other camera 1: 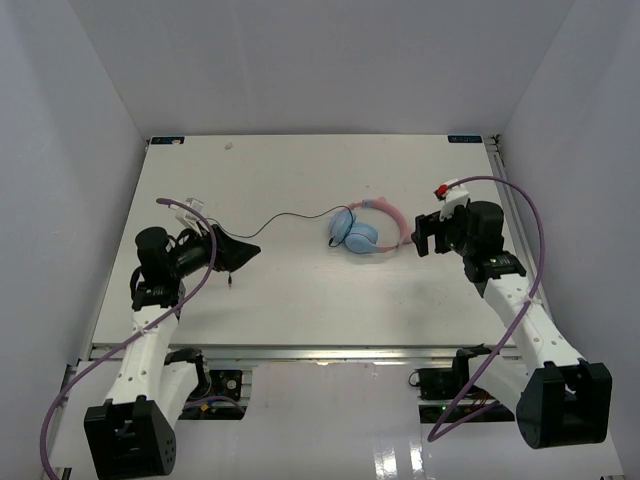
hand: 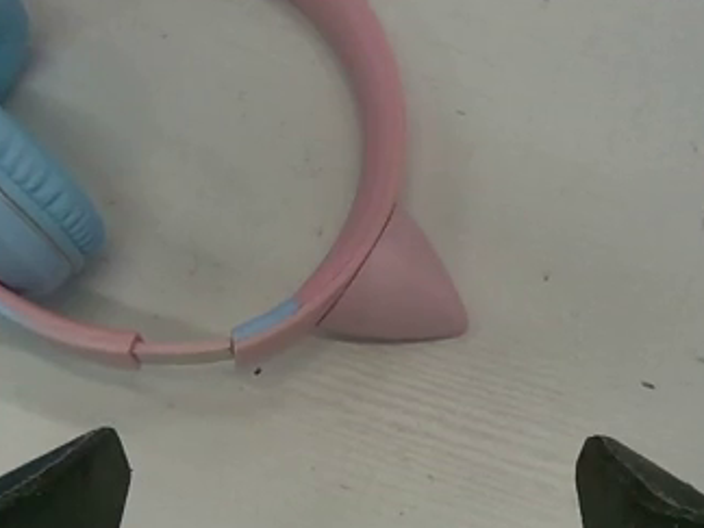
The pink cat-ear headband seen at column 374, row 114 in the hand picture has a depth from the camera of 30.3 cm.
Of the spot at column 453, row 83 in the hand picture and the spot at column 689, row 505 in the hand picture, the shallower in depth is the spot at column 689, row 505 in the hand picture.
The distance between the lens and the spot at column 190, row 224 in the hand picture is 31.2 cm.
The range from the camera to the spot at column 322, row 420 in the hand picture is 28.9 cm.
